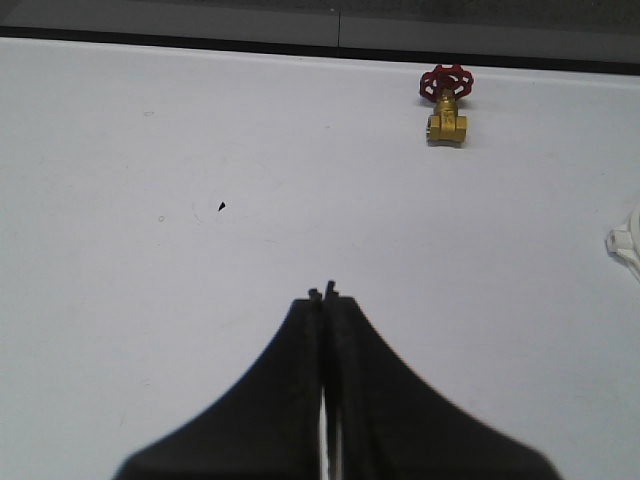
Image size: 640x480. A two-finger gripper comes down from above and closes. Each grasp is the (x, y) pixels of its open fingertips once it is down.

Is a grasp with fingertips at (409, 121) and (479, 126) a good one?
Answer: Yes

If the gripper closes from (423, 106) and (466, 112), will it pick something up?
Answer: Yes

